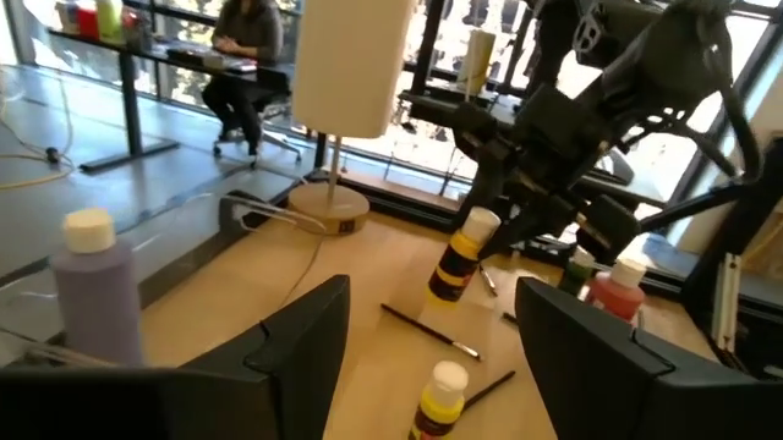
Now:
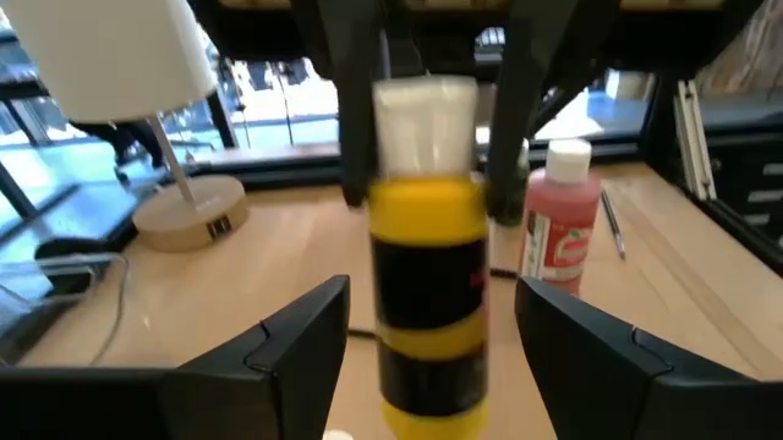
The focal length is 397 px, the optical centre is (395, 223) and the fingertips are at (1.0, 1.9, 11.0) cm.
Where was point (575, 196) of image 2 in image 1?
[625, 294]
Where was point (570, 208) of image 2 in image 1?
[620, 302]
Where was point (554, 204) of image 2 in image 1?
[610, 296]
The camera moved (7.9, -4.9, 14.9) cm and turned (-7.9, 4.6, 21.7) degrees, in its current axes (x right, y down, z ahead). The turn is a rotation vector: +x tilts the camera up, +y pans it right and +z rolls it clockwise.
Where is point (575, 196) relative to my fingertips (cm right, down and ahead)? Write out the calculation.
Match in image 1: (625, 294)
Lens distortion: small
Without the rotation = (625, 294) rotated by (7.9, -4.6, -21.7) degrees = (584, 158)
Shift in y = 158 - 196 = -38 px
Pixels from centre = 158 - 223 = -65 px
Depth = (focal length * move down - pixels from centre * move ahead) / shift = (397 * (-4.9) - (-65) * 14.9) / (-38) = (-1945.3 - (-968.5)) / (-38) = -976.8 / (-38) = 25.7 cm
Right of the camera = (x - centre x) * depth / focal length = (575 - 395) * 25.7 / 397 = 11.7 cm
Down from the camera = (y - centre y) * depth / focal length = (196 - 223) * 25.7 / 397 = -1.7 cm
From the fingertips = (right, down, depth) - fingertips = (11.7, -1.7, 25.7) - (1.0, 1.9, 11.0) = (10.7, -3.6, 14.7) cm
Would closing now pinch that exact spot? no
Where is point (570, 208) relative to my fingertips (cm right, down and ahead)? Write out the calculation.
Match in image 1: (620, 302)
Lens distortion: small
Without the rotation = (620, 302) rotated by (7.9, -4.6, -21.7) degrees = (582, 167)
Shift in y = 167 - 208 = -41 px
Pixels from centre = 167 - 223 = -56 px
Depth = (focal length * move down - pixels from centre * move ahead) / shift = (397 * (-4.9) - (-56) * 14.9) / (-41) = (-1945.3 - (-834.4)) / (-41) = -1110.9 / (-41) = 27.1 cm
Right of the camera = (x - centre x) * depth / focal length = (570 - 395) * 27.1 / 397 = 11.9 cm
Down from the camera = (y - centre y) * depth / focal length = (208 - 223) * 27.1 / 397 = -1.0 cm
From the fingertips = (right, down, depth) - fingertips = (11.9, -1.0, 27.1) - (1.0, 1.9, 11.0) = (10.9, -2.9, 16.1) cm
Would closing now pinch that exact spot? no
